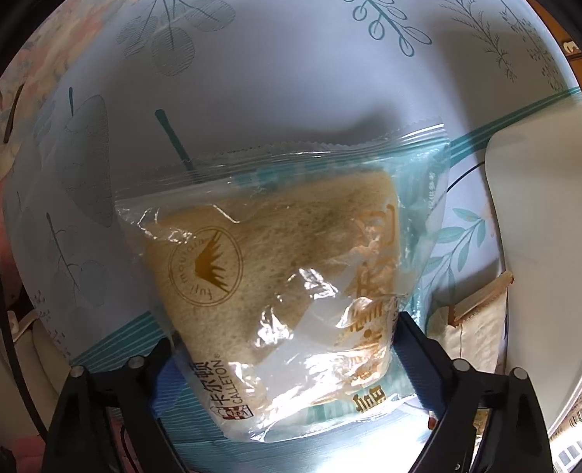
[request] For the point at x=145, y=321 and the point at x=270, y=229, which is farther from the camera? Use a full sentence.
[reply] Given the point at x=145, y=321 and the point at x=270, y=229, the farther one from the lens is the point at x=145, y=321.
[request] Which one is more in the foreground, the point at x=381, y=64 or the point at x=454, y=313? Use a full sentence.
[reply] Between the point at x=381, y=64 and the point at x=454, y=313, the lens is nearest to the point at x=381, y=64.
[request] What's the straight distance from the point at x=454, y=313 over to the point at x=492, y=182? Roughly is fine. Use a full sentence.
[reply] The point at x=454, y=313 and the point at x=492, y=182 sit about 12 cm from each other.
